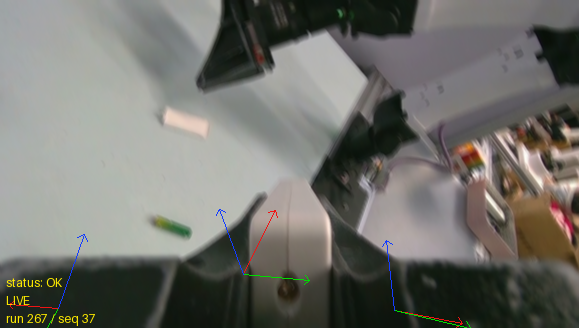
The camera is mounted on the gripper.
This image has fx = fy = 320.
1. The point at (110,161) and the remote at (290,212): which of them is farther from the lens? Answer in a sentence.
Between the point at (110,161) and the remote at (290,212), the greater distance from the camera belongs to the point at (110,161).
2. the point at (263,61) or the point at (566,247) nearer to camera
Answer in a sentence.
Of the point at (263,61) and the point at (566,247), the lower depth value goes to the point at (263,61).
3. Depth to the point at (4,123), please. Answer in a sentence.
By my estimate, the point at (4,123) is 0.319 metres from the camera.
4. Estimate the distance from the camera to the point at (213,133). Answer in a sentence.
The point at (213,133) appears at a camera distance of 0.462 metres.
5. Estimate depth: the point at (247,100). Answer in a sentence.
The distance between the lens and the point at (247,100) is 0.524 metres.
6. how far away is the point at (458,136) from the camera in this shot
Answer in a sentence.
By my estimate, the point at (458,136) is 0.844 metres from the camera.
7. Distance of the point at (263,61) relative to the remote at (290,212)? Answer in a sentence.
From the remote at (290,212) to the point at (263,61) it is 0.329 metres.
